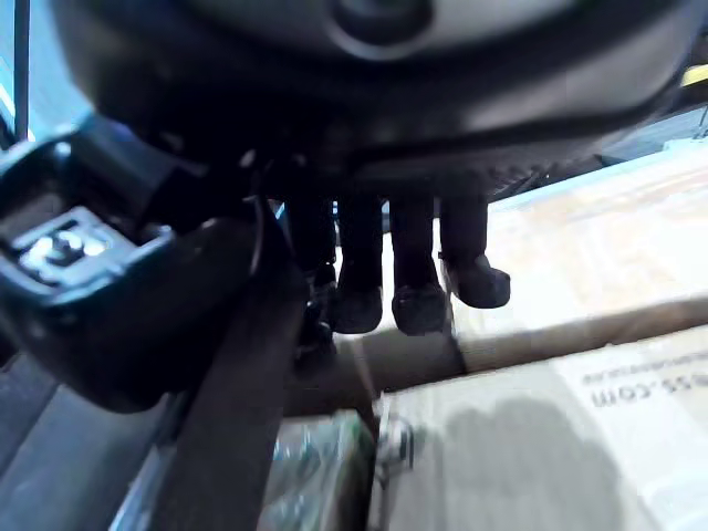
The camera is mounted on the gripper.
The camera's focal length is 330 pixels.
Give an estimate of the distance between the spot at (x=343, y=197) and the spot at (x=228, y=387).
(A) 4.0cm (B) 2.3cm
(A)
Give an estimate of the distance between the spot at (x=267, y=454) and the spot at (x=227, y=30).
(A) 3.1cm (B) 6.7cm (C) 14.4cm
(B)
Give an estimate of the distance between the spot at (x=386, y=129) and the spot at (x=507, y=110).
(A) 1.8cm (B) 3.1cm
(A)
